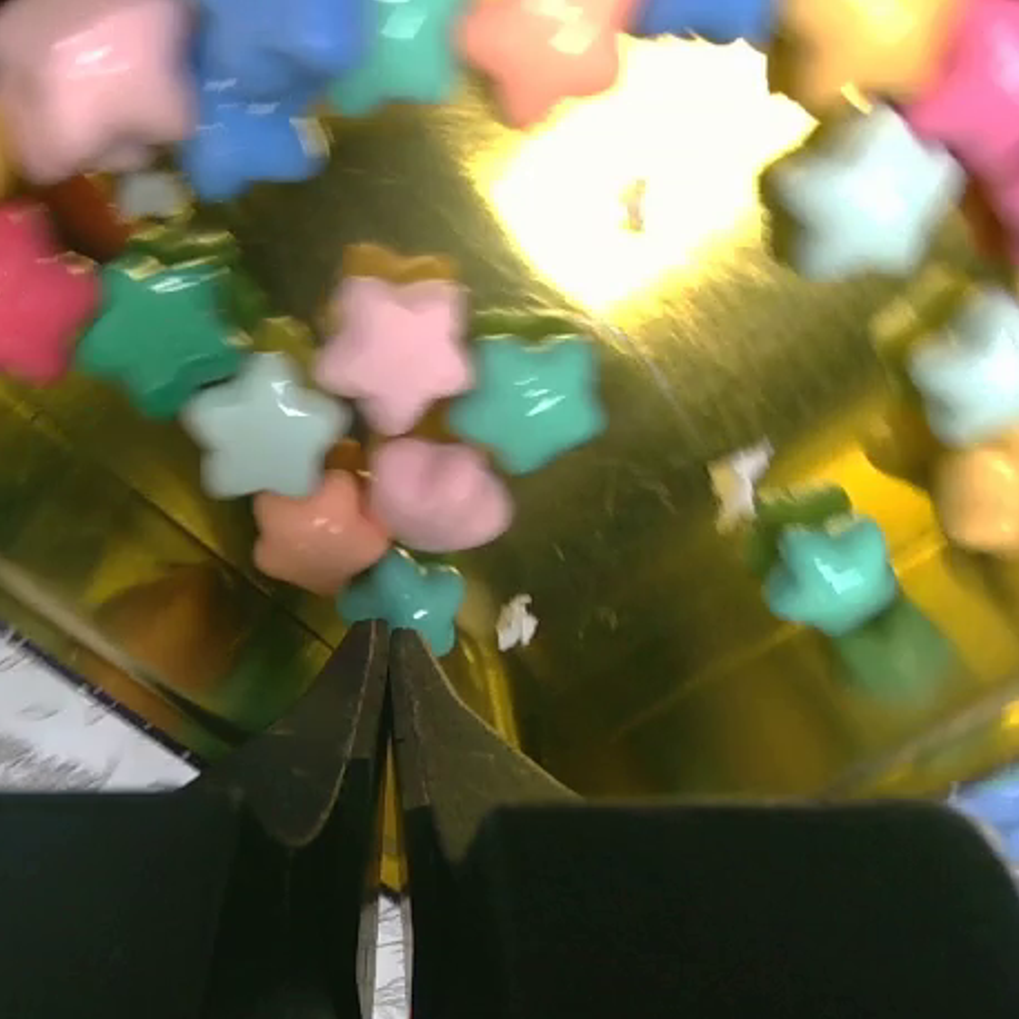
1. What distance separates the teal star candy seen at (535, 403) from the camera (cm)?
13.6 cm
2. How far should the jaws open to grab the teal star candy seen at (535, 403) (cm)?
2.3 cm
